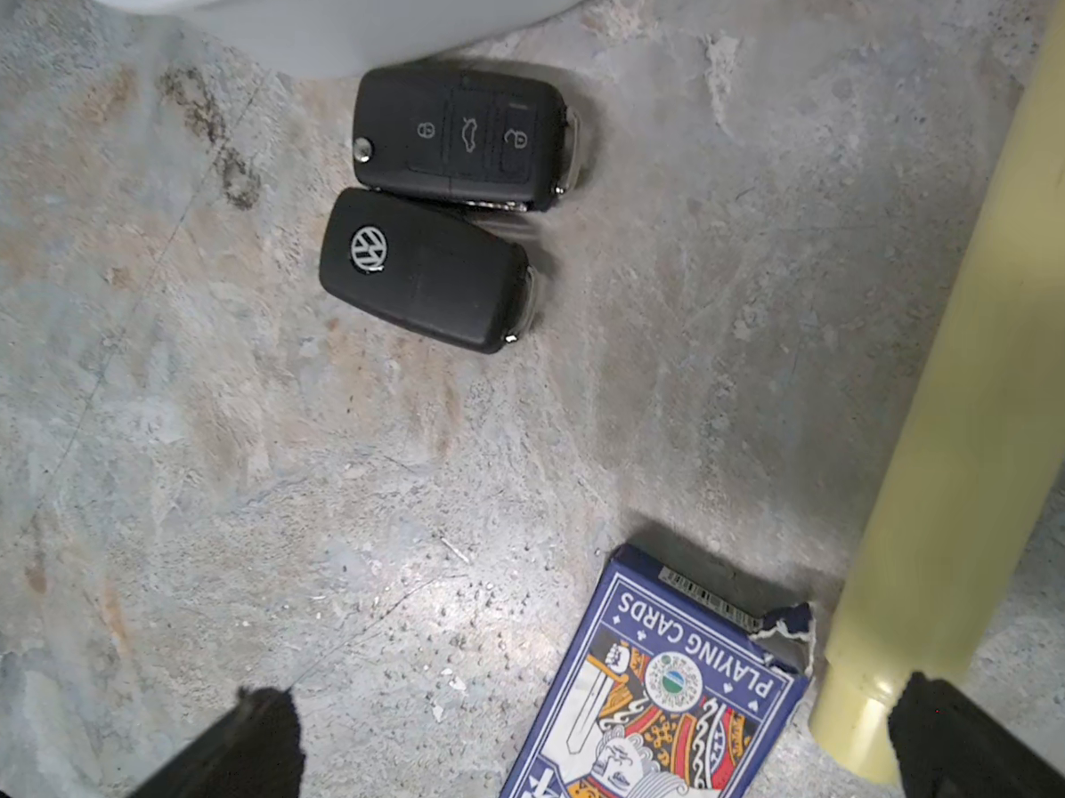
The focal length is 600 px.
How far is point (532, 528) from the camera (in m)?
0.193
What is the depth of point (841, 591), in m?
0.173
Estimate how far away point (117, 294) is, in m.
0.231
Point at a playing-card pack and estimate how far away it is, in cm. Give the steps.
Pixel: (648, 743)
Edge pixels: (551, 690), (749, 783)
Apparent span = √((749 − 551)² + (783 − 690)²) = 219 px
Actual span ≈ 5.8 cm
Distance = focal length × actual span ÷ apparent span = 600 × 5.8 ÷ 219 = 15.9 cm
